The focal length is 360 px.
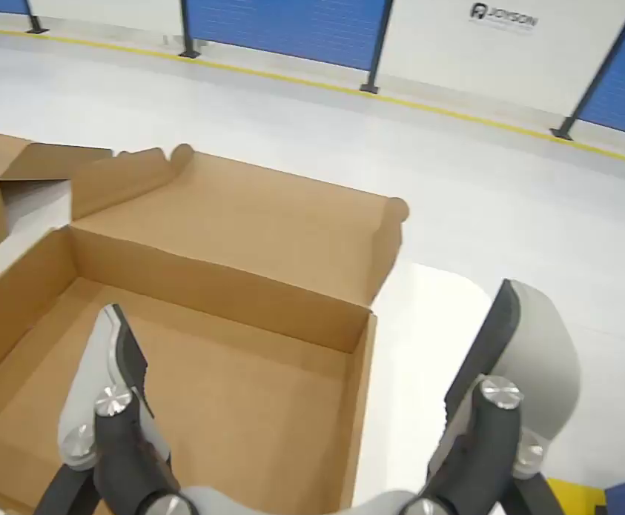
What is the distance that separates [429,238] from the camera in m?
1.725

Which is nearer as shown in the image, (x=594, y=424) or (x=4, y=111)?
(x=594, y=424)

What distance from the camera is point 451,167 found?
225.1 cm

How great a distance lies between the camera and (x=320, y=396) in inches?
12.27

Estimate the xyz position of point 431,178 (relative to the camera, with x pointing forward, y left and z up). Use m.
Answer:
(2.114, -0.702, 0.444)

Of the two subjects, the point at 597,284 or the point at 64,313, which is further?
the point at 597,284

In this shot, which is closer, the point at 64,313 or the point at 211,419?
the point at 211,419

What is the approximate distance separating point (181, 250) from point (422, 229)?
1.592 meters

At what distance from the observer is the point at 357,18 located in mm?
2647

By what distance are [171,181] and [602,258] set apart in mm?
2153

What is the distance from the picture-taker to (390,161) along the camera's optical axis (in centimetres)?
217.9

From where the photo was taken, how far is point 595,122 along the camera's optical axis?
2.775 meters

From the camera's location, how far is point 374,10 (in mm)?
2587

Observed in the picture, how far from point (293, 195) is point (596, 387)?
142.2 cm

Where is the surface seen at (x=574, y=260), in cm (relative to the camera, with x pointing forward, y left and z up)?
(177.9, -129.1, -1.7)

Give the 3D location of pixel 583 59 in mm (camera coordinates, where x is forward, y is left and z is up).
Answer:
(2502, -1846, 1342)

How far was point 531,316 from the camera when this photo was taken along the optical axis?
0.300 ft

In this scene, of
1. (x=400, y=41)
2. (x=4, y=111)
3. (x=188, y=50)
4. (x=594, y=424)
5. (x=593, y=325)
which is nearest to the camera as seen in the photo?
(x=594, y=424)

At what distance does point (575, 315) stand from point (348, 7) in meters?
2.449

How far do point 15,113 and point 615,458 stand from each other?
3345 millimetres

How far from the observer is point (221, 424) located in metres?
0.280

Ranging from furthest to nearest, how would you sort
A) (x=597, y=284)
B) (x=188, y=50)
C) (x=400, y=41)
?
(x=188, y=50) → (x=400, y=41) → (x=597, y=284)

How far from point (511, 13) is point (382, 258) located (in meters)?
2.877
